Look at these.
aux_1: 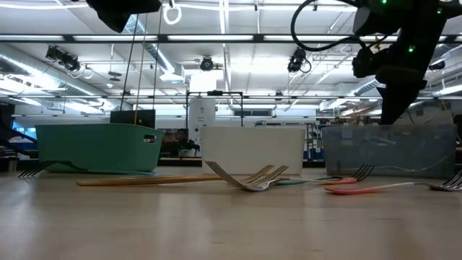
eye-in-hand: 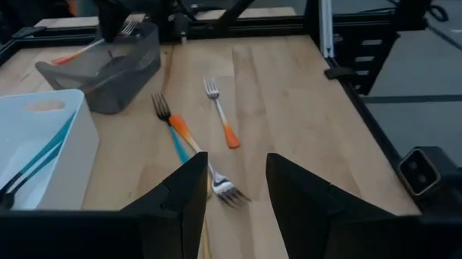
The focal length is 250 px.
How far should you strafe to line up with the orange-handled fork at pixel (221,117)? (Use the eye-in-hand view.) Left 0.8cm
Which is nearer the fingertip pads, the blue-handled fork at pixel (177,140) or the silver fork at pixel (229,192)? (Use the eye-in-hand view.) The silver fork
